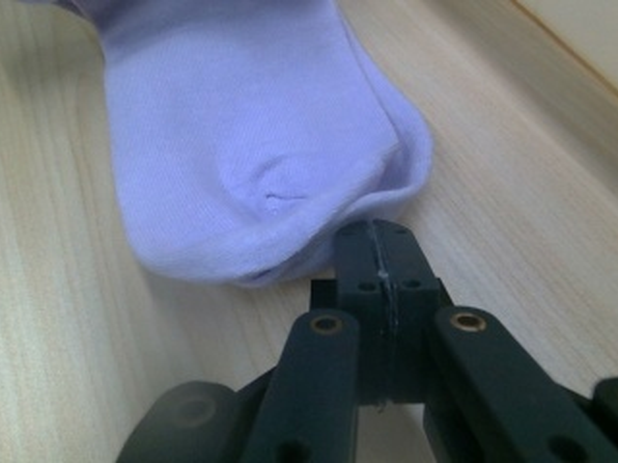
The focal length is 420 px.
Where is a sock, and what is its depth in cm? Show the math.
Location: (269, 139)
Edge pixels: (112, 158), (383, 78)
Size in the image = sqrt((383 - 112)**2 + (158 - 78)**2) = 283 px
Actual size ~ 7.5 cm
Distance = focal length * actual size / size in the image = 420 * 7.5 / 283 = 11.1 cm
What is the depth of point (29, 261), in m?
0.120
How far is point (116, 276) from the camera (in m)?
0.117
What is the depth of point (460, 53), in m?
0.146
